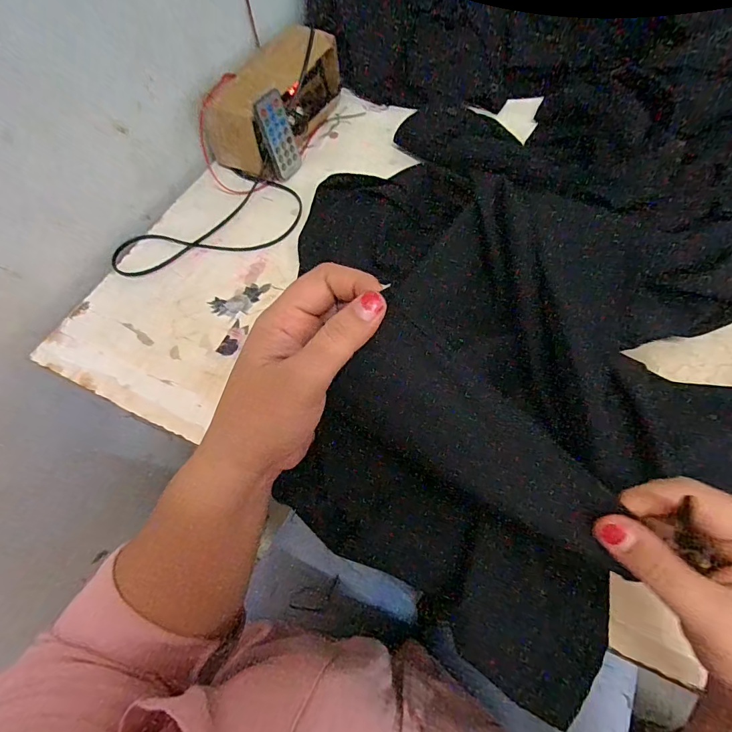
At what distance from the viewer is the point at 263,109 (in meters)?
0.439

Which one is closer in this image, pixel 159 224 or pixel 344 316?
pixel 344 316

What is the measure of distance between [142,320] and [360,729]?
381 mm

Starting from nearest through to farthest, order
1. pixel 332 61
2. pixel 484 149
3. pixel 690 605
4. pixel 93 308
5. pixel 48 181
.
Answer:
pixel 690 605 < pixel 48 181 < pixel 93 308 < pixel 484 149 < pixel 332 61

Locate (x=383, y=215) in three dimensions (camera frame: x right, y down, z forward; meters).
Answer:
(0.017, -0.147, 0.404)

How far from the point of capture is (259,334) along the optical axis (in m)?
0.207

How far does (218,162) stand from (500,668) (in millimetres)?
574

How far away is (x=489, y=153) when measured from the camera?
0.458 meters

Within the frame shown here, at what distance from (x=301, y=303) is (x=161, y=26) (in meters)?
0.399

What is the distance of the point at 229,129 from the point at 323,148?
12.1 centimetres

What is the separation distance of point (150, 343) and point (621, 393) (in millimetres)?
421

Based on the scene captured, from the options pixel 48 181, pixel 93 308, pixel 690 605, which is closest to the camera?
pixel 690 605

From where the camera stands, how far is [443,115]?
49.2 centimetres

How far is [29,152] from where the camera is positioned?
1.134 feet

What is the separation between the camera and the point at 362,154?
1.696 ft

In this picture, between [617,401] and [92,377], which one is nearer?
[617,401]

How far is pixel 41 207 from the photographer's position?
0.373m

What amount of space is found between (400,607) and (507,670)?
0.084m

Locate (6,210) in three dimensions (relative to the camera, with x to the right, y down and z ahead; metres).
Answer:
(-0.297, -0.129, 0.344)

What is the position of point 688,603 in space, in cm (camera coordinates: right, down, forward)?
(13.7, 10.1, 17.7)

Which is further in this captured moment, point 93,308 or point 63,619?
point 93,308

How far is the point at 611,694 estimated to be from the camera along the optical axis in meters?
0.394

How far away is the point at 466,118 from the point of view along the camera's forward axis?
0.499 metres
